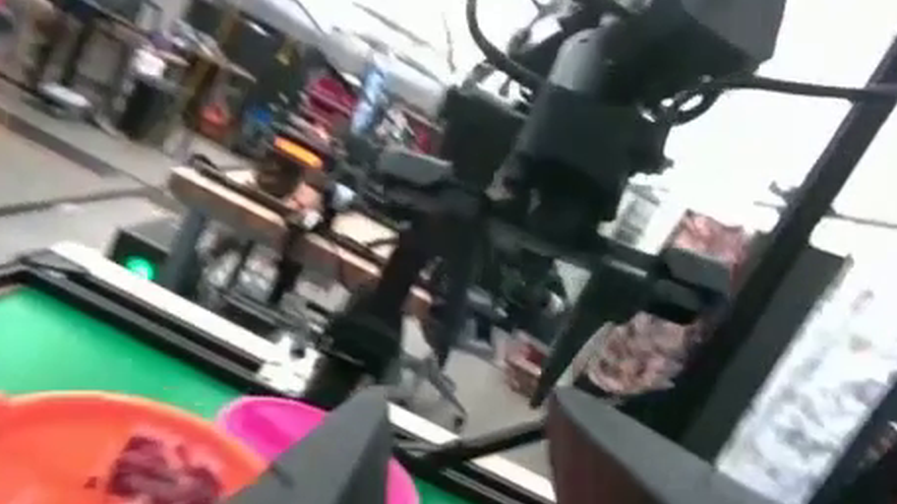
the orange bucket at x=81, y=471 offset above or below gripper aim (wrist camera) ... 14.6cm down
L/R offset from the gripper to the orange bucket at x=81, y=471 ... 19.5cm to the left
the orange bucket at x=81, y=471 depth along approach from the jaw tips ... 19.7cm
